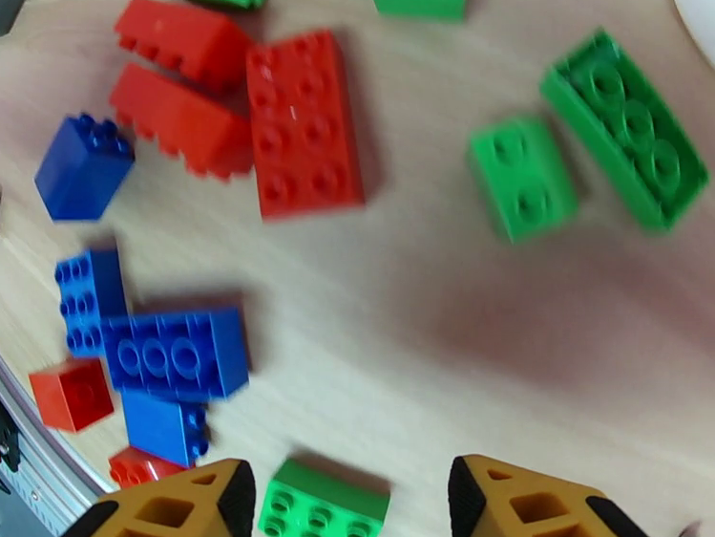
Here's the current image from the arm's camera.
Q1. Would a person carrying the blue lego @ (88, 162) over to the large green brick @ (324, 515) have to move it toward the right or the left side of the photo?
A1. right

Q2. What horizontal direction, left or right, takes the smaller blue brick @ (164, 428) to the large green brick @ (324, 515) in this picture?
A2. right

Q3. In which vertical direction within the image would the gripper move toward the blue lego @ (88, 162)?
A3. up

Q4. gripper goes 50 mm forward, fingertips short of the blue lego @ (88, 162)? Answer yes or no.
A4. Yes.

